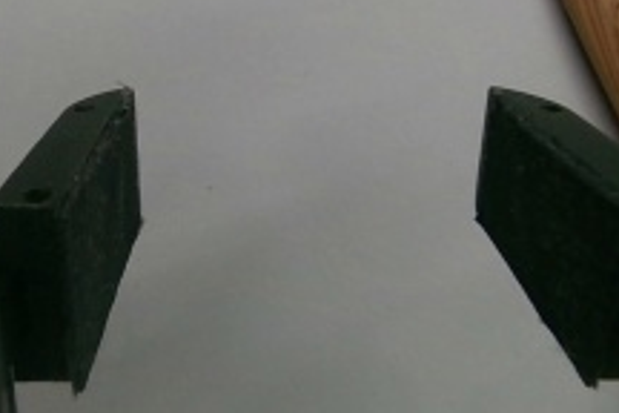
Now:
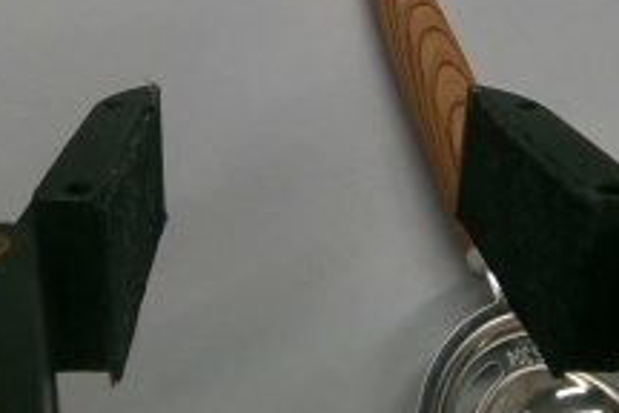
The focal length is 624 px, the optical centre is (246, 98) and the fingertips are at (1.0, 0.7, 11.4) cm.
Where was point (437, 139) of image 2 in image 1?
out of view
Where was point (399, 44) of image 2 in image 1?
[606, 43]
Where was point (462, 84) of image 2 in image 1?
out of view
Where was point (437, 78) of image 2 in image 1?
out of view
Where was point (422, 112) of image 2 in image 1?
out of view
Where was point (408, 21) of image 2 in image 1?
[615, 19]
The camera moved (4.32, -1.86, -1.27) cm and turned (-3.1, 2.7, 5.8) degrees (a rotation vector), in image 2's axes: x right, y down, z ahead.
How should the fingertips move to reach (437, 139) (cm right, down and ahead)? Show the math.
In image 1: out of view, so can't triangulate
Estimated depth ≈ 16.7 cm
Right of the camera = (x - centre x) * depth / focal length = (437 - 246) * 16.7 / 624 = 5.1 cm
Down from the camera = (y - centre y) * depth / focal length = (139 - 98) * 16.7 / 624 = 1.1 cm
From the fingertips = (right, down, depth) - fingertips = (5.1, 1.1, 16.7) - (1.0, 0.7, 11.4) = (4.1, 0.4, 5.3) cm
Between the fingers? no
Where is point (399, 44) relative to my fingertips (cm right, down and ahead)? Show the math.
In image 1: (606, 43)
Lens distortion: small
With the camera's turn undone = (606, 43) rotated by (3.1, -2.7, -5.8) degrees = (562, -23)
Parallax in x = 562 - 399 = 163 px
Pixels from centre = 562 - 246 = 316 px
Depth = (focal length * move right - pixels from centre * move ahead) / parallax = (624 * 4.32 - 316 * (-1.27)) / 163 = (2695.68 - (-401.32)) / 163 = 3097 / 163 = 19.0 cm
Right of the camera = (x - centre x) * depth / focal length = (399 - 246) * 19.0 / 624 = 4.7 cm
Down from the camera = (y - centre y) * depth / focal length = (44 - 98) * 19.0 / 624 = -1.6 cm
From the fingertips = (right, down, depth) - fingertips = (4.7, -1.6, 19.0) - (1.0, 0.7, 11.4) = (3.7, -2.3, 7.6) cm
Between the fingers? no
